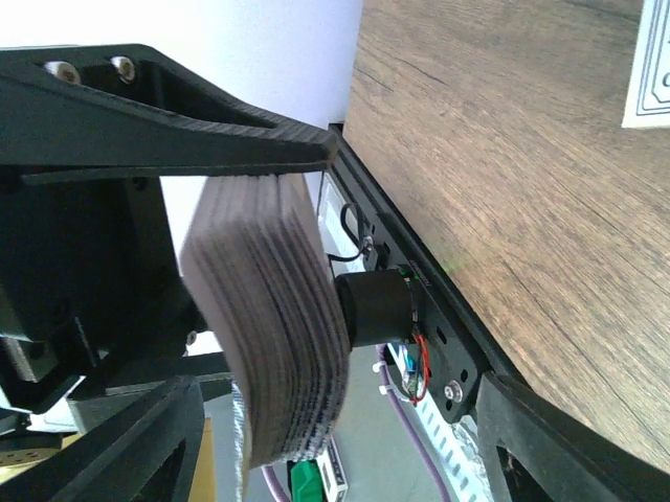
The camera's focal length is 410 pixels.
**Question:** Work out how far the white face-up card near column 651, row 63 is from the camera's viewpoint. Roughly is fine.
**Answer:** Estimated at 6 in.

**Question:** Work out how far the surface at column 68, row 28 is from the camera's viewpoint. Roughly is fine.
**Answer:** Estimated at 16 in.

**Question:** Work out how far the surface at column 409, row 286 is from the camera's viewpoint. Roughly is fine.
**Answer:** Estimated at 13 in.

